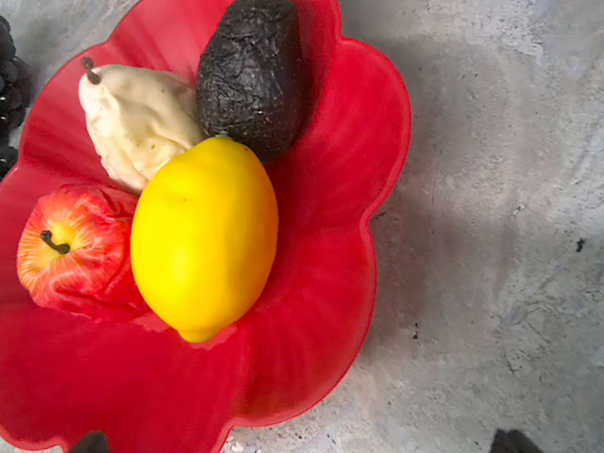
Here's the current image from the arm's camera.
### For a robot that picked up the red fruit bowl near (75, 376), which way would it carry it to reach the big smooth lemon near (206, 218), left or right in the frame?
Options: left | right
right

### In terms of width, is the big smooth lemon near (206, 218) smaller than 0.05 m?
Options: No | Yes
No

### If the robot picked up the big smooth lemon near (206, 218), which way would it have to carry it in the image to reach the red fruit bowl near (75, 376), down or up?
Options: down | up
down

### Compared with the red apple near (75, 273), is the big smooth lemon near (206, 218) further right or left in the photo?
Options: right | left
right

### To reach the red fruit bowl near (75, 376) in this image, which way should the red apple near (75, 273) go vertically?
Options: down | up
down

